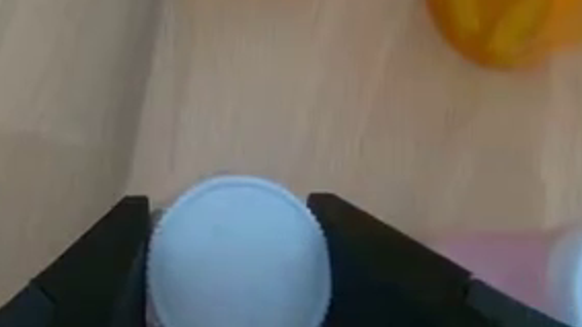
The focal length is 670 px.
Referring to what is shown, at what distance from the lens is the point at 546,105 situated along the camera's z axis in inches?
7.26

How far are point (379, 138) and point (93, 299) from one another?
11.0cm

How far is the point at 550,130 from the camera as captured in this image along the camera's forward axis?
184 millimetres

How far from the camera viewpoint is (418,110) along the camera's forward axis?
173 mm

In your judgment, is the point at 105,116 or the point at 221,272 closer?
the point at 221,272

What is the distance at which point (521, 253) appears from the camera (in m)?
0.122

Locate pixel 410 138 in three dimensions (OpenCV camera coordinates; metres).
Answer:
(0.028, -0.006, 0.171)

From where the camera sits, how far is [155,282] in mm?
90

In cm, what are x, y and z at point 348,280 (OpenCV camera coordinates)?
(0.7, 1.5, 9.1)

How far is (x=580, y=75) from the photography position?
189 millimetres

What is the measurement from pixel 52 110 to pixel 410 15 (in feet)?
0.337

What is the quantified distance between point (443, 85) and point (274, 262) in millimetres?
98

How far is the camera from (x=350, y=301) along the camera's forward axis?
3.56 inches

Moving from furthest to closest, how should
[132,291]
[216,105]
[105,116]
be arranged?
[105,116], [216,105], [132,291]

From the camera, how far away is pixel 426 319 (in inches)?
2.83

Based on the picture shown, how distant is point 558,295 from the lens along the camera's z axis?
0.357 feet

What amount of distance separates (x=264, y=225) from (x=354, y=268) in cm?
1.4

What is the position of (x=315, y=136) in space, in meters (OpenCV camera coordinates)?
(0.005, -0.007, 0.164)

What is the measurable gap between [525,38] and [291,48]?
0.055m

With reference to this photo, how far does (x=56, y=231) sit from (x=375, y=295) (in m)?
0.126

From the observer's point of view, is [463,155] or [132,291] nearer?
[132,291]

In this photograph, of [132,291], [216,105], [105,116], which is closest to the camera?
[132,291]
